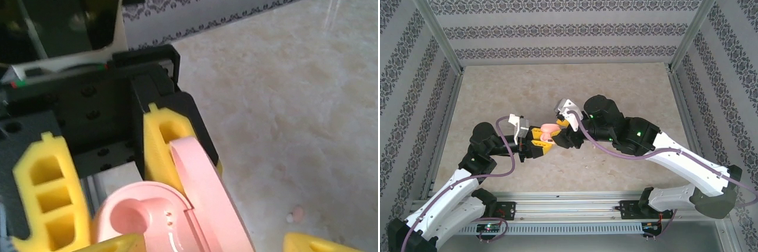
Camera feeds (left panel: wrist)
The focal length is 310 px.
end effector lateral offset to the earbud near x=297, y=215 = right: 12 cm
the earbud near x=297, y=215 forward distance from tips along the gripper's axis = 27 cm
